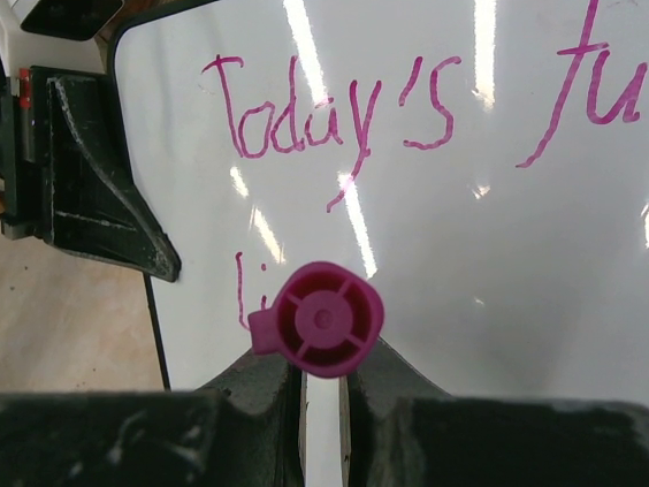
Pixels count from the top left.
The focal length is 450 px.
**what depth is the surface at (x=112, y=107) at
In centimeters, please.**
Roughly 25.0cm.

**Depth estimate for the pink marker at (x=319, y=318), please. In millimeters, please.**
78mm.

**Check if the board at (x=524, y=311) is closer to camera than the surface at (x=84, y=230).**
yes

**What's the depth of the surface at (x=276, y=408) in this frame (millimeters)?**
Depth: 66mm.

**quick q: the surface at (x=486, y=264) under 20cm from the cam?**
yes

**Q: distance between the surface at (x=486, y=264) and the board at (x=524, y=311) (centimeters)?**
It comes to 2.2cm.

